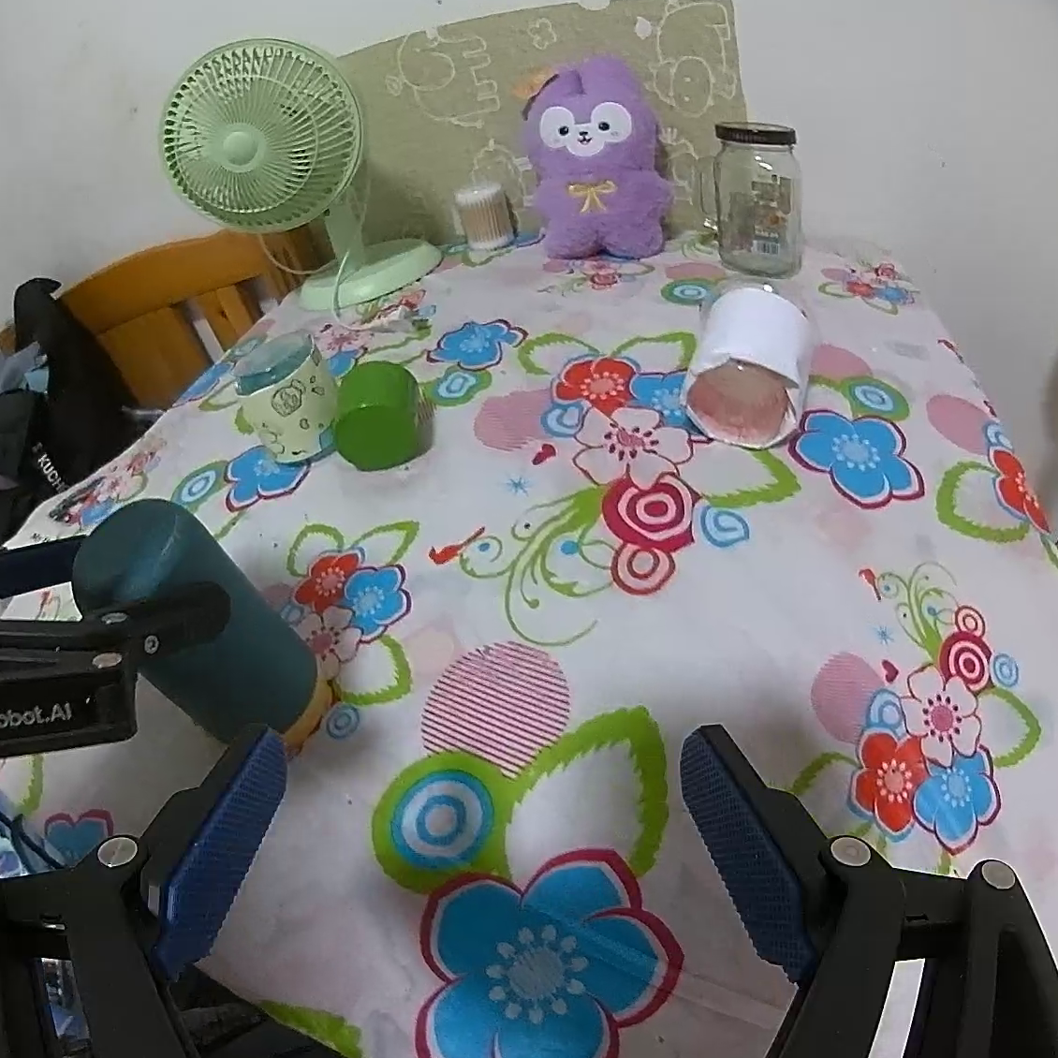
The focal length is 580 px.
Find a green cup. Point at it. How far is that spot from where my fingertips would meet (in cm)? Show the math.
Where the fingertips would meet: at (487, 737), depth: about 12.9 cm
Green cup: at (380, 408), depth: about 31.1 cm
Forward = object depth - fingertip depth = 31.1 - 12.9 = 18.2 cm
Right of the fingertips: about -5.8 cm
Down from the fingertips: about -13.2 cm
Distance = sqrt(forward^2 + right^2 + down^2) = sqrt(18.2^2 + (-5.8)^2 + (-13.2)^2) = 23.2 cm
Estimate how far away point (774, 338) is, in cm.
25.1
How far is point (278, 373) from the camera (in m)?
0.327
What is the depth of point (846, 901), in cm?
5.8
